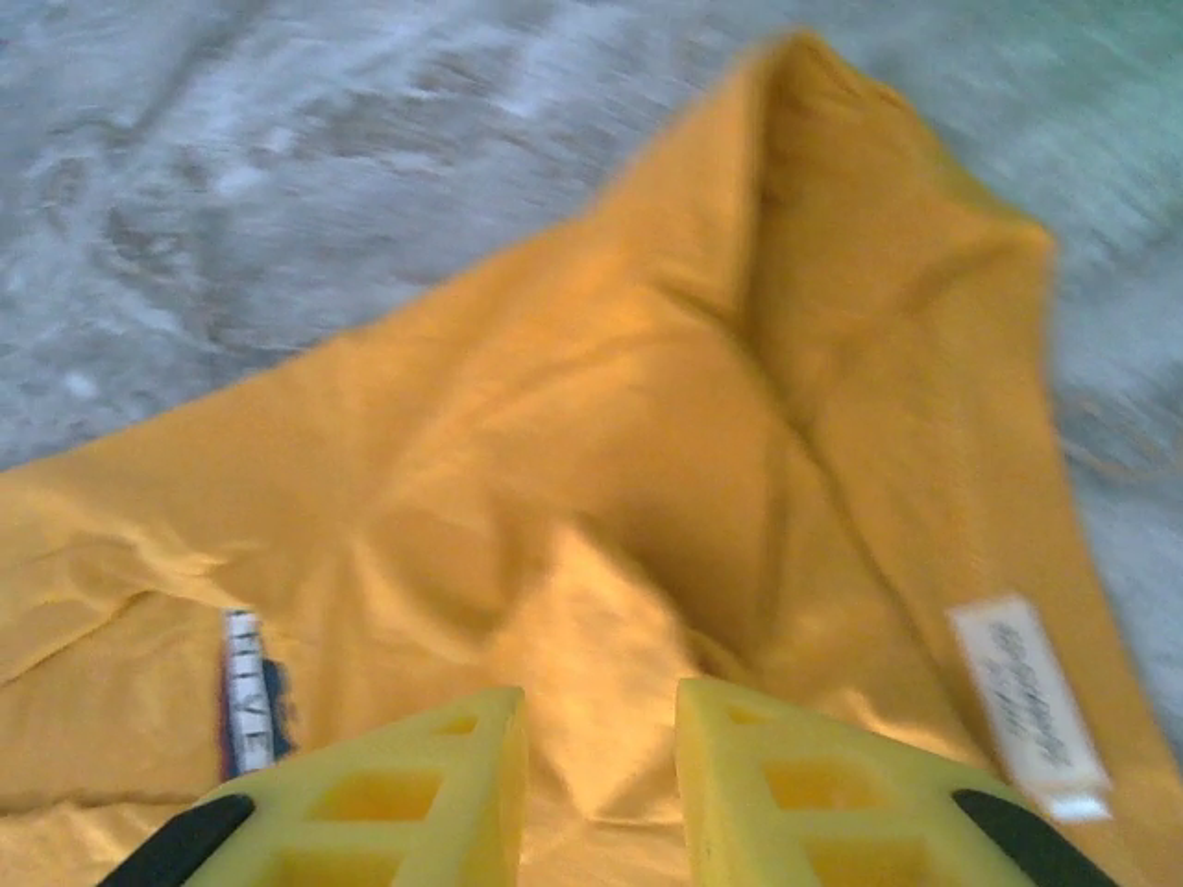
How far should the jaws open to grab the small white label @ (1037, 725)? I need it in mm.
approximately 18 millimetres

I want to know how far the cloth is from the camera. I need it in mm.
approximately 186 millimetres

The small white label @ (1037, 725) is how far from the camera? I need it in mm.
approximately 156 millimetres

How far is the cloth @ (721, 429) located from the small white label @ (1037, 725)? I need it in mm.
approximately 96 millimetres

